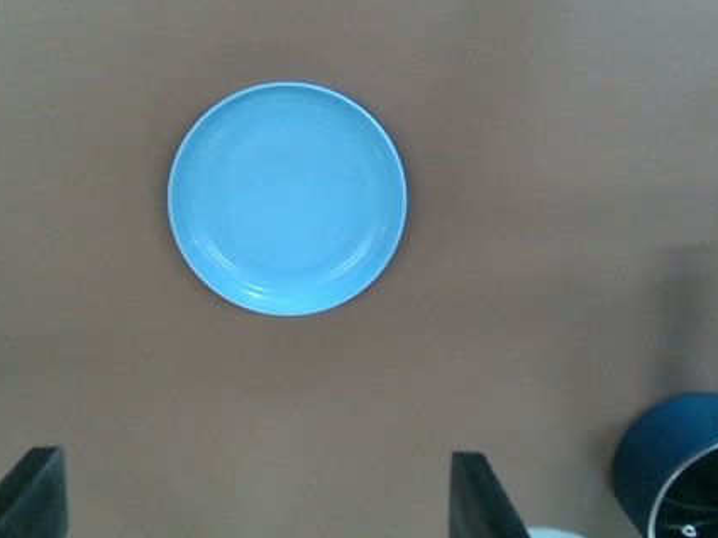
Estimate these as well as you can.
- the blue plate at pixel (288,200) distance (gripper tips): 415 millimetres
